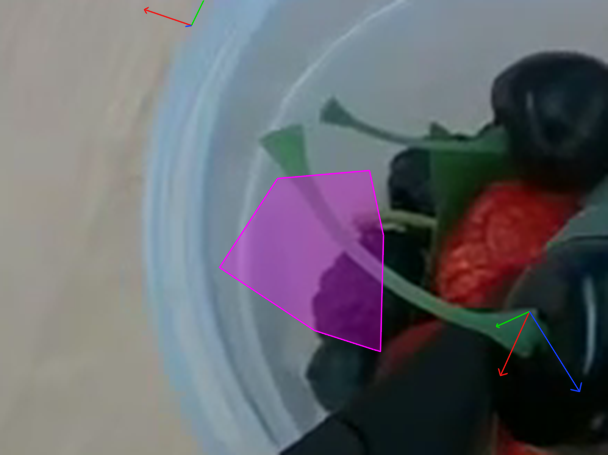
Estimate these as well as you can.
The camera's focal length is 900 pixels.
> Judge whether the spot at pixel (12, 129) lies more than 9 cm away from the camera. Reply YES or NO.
YES
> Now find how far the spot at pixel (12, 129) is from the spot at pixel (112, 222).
approximately 2.9 cm
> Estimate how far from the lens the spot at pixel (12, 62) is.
approximately 20.4 cm
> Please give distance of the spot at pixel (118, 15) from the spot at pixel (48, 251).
approximately 5.3 cm
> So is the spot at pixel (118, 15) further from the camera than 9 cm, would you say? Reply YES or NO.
YES
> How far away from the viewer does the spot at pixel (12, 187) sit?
approximately 19.7 cm
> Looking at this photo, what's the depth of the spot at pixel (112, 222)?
approximately 19.4 cm
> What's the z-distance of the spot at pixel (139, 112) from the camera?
approximately 19.9 cm
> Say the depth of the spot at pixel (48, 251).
approximately 19.3 cm
